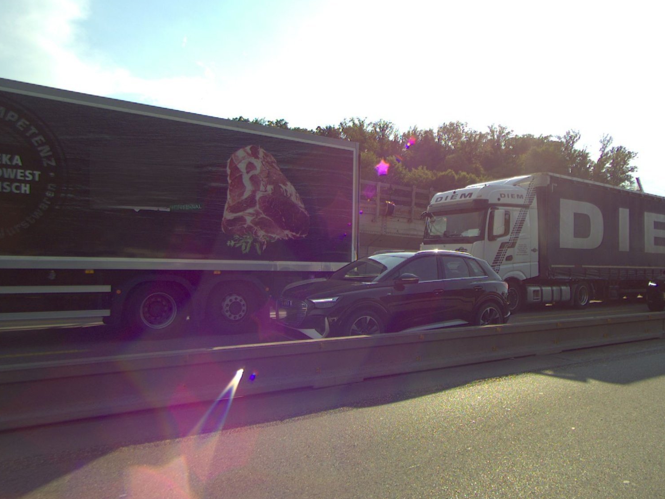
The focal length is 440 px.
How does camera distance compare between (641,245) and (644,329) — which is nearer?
(644,329)

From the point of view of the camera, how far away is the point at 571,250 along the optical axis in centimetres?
1412

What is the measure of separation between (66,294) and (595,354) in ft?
30.5

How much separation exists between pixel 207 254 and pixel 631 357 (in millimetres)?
6992

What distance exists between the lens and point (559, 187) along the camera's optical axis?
13.8 metres

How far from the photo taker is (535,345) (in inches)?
276

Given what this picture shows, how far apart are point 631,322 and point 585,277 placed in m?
6.73

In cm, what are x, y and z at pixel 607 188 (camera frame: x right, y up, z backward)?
(952, 203, -1535)

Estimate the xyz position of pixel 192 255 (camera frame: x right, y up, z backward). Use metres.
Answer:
(-2.47, -0.11, -7.69)

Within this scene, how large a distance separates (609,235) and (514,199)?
5372 millimetres

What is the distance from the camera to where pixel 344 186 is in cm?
933

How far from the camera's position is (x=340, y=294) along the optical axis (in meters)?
6.51

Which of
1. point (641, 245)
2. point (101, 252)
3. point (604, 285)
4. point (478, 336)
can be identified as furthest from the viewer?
point (641, 245)

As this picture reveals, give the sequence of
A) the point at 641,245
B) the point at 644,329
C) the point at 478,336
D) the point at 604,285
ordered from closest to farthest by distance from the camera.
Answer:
the point at 478,336 < the point at 644,329 < the point at 604,285 < the point at 641,245

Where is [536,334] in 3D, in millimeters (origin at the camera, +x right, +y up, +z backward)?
(3308, -1324, -7149)

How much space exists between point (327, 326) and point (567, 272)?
10.7 meters

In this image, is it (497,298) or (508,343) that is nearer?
(508,343)

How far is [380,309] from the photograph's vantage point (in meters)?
6.61

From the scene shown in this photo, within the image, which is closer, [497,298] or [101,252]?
[101,252]

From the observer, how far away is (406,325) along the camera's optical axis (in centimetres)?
584

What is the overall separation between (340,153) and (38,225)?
556 cm

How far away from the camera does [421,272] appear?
702 cm

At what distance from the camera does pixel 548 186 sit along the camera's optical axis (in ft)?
43.8
